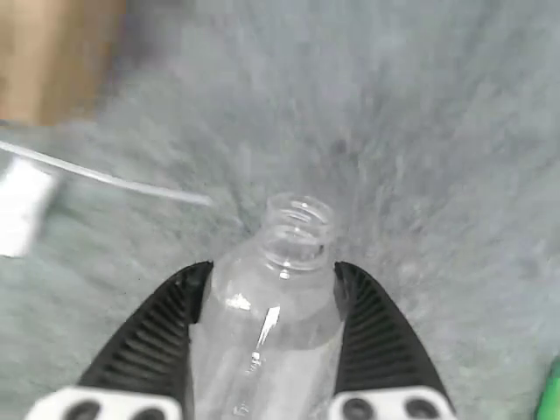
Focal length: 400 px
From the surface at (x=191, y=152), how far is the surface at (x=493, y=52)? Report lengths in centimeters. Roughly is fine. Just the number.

15

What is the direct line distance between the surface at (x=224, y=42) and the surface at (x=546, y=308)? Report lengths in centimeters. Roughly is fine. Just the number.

23

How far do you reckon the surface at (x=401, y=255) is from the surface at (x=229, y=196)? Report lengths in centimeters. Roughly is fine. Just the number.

10

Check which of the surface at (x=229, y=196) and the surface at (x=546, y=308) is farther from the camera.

surface at (x=546, y=308)

